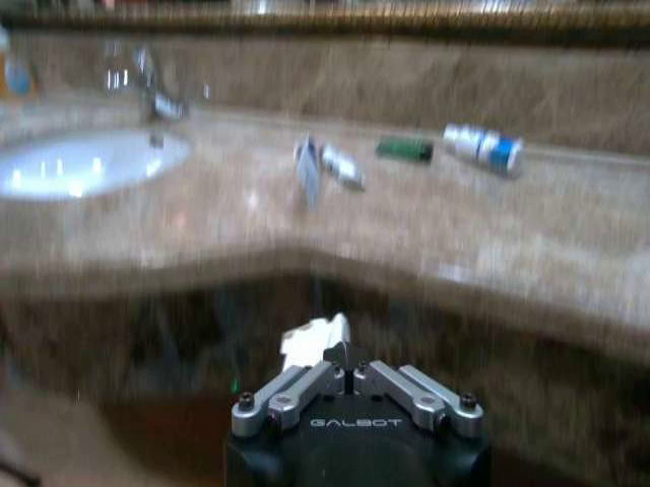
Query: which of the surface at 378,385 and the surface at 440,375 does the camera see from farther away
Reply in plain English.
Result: The surface at 440,375 is farther.
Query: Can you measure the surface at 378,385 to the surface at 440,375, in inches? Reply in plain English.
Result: Around 9.9 inches, point to point.
